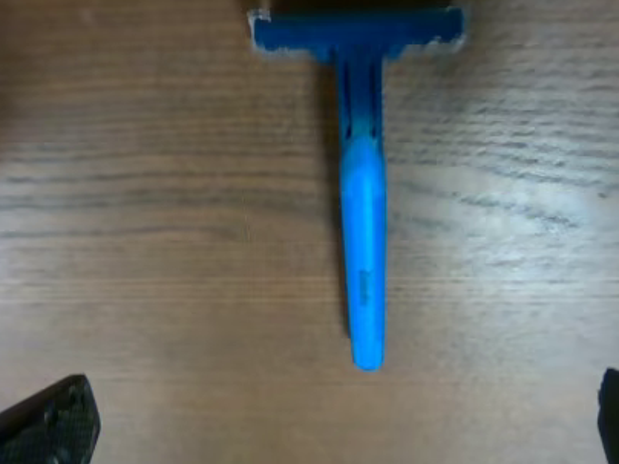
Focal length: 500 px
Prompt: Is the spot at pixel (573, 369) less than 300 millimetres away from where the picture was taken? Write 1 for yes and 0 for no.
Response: 1

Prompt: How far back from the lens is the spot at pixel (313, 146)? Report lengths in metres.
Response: 0.124 metres.

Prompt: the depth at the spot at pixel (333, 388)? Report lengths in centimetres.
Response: 19.0 centimetres.

